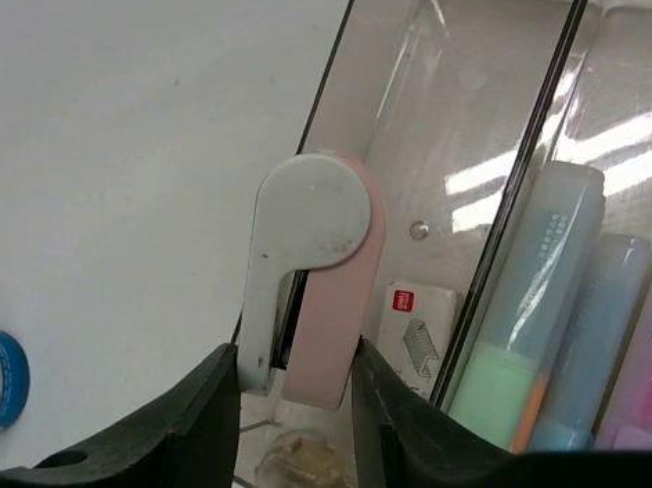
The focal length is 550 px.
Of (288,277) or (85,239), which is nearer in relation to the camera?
(288,277)

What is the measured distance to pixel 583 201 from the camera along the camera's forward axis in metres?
0.195

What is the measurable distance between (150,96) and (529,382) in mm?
255

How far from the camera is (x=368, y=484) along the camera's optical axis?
10.5 cm

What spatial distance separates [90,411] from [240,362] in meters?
0.214

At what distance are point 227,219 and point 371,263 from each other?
172 millimetres

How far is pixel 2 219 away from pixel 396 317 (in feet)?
0.895

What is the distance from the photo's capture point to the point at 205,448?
9.7cm

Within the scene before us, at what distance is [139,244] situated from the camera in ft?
1.005

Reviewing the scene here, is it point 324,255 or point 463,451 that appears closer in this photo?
point 463,451

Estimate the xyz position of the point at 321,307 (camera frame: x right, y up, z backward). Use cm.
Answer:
(-0.1, -1.5, -13.1)

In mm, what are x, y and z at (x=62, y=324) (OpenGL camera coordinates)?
(-156, -48, -318)

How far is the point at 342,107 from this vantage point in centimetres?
27.4

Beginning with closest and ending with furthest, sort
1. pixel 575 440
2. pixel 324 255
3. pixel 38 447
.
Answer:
pixel 324 255
pixel 575 440
pixel 38 447

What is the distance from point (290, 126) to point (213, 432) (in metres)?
0.203

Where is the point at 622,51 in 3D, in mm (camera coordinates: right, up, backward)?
(121, 78, -229)

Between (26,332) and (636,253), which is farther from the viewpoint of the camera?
(26,332)

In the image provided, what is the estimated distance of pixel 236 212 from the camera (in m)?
0.287

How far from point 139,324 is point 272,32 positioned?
173 millimetres

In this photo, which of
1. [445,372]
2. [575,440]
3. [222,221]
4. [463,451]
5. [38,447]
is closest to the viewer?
[463,451]

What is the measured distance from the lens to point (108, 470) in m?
0.063

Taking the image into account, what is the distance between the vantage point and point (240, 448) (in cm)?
26.5

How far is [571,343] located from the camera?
0.197 meters
